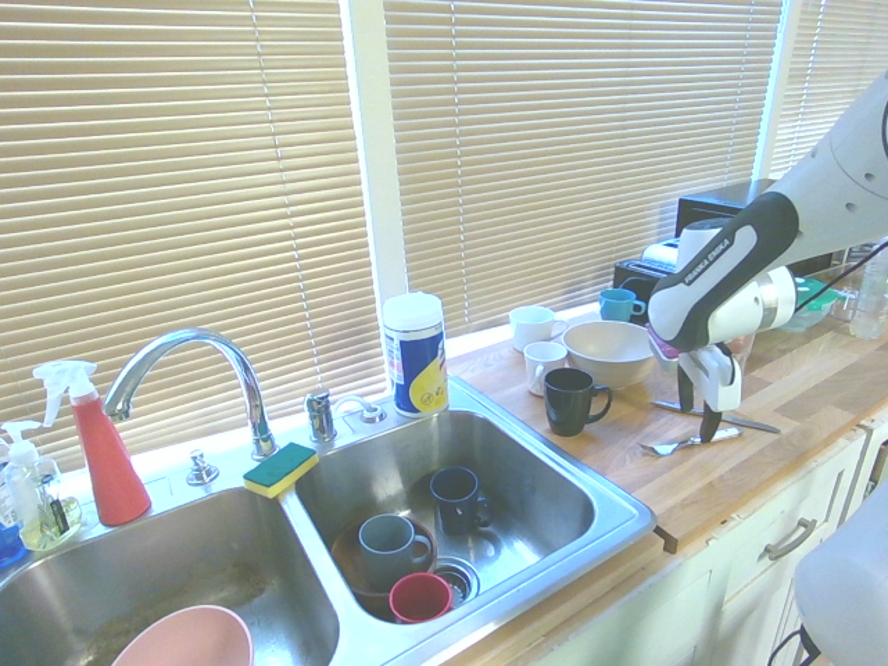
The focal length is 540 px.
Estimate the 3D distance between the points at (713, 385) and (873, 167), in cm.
38.6
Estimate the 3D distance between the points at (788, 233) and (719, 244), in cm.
7.4
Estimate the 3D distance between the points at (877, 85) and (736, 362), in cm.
40.7
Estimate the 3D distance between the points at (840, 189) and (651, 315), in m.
0.259
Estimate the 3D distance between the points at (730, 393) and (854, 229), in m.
0.327
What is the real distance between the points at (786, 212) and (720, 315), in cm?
17.0
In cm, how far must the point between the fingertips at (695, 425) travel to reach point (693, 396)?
5.1
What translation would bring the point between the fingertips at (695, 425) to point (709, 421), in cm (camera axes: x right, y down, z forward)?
-1.3, -1.9, -7.4
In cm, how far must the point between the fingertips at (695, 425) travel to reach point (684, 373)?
8.7
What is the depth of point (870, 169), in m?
0.436
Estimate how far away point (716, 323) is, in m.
0.646
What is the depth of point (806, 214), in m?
0.491
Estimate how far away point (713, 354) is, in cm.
77.2
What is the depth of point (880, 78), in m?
0.423
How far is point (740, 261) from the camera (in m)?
0.548
